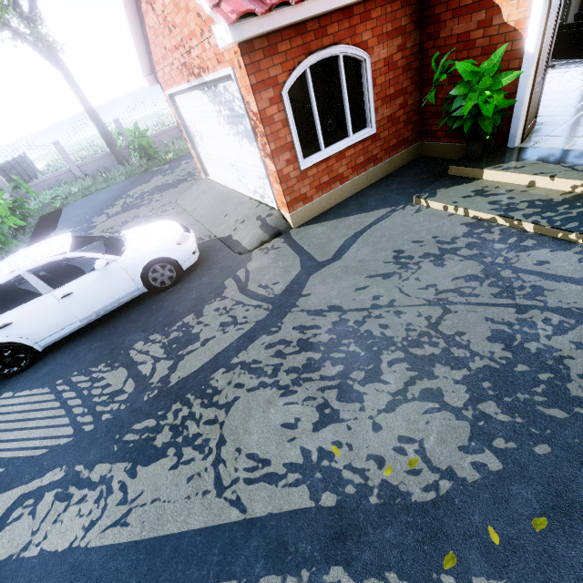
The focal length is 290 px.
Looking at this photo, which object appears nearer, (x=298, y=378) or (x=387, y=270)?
(x=298, y=378)

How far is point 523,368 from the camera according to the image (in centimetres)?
280

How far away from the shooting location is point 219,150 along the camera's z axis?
7746 mm

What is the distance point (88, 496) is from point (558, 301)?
5440 millimetres

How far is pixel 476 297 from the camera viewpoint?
3.57 m

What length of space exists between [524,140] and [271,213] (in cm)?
510

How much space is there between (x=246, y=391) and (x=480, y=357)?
2.57 m

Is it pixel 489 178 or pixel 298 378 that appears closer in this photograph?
pixel 298 378

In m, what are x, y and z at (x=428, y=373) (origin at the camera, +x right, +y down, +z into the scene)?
(1.42, 0.85, 3.01)

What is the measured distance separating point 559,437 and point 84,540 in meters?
4.25

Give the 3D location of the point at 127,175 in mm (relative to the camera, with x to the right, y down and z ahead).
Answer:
(-8977, -6341, 15914)

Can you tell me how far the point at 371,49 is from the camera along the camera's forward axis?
5398 millimetres

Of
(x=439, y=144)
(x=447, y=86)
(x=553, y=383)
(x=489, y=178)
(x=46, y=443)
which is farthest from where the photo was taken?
(x=439, y=144)

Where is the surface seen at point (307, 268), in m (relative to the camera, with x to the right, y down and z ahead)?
(0.27, -0.40, 4.99)

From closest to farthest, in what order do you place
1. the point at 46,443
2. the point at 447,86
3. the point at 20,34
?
the point at 46,443 < the point at 447,86 < the point at 20,34

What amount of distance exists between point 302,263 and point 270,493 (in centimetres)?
344

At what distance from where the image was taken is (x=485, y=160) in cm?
539

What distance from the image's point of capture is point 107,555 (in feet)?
8.43

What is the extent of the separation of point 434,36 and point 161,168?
13474 millimetres

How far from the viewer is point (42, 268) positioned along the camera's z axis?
17.6ft

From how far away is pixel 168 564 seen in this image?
2.40 metres

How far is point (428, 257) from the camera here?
436 cm

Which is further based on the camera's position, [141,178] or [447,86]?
[141,178]
